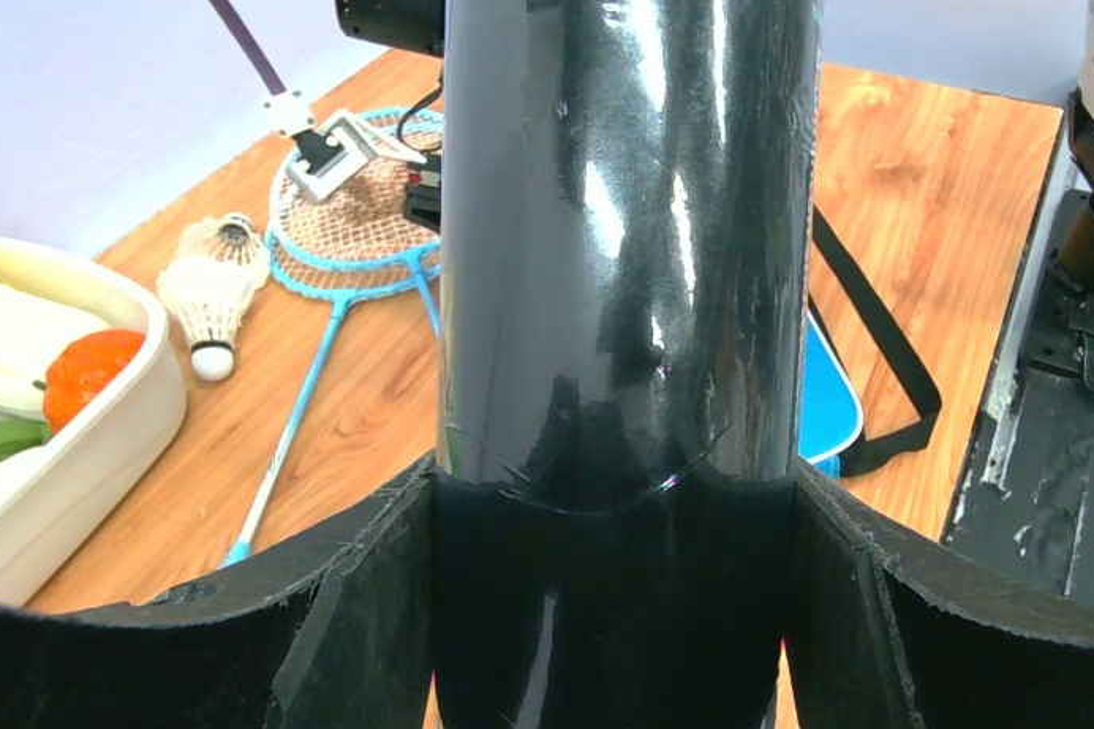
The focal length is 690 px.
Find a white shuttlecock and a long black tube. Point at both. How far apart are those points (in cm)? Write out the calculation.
White shuttlecock: pixel (225, 239), depth ≈ 54.1 cm
Long black tube: pixel (634, 105), depth ≈ 9.2 cm
Gap in the image plane ≈ 32.7 cm
Depth gap = 54.1 - 9.2 = 44.9 cm
Straight-line distance = √(gap in the image plane² + depth gap²) = √(32.7² + 44.9²) = 55.5 cm
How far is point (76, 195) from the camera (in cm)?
58.4
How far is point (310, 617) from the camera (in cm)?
7.3
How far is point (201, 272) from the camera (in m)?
0.489
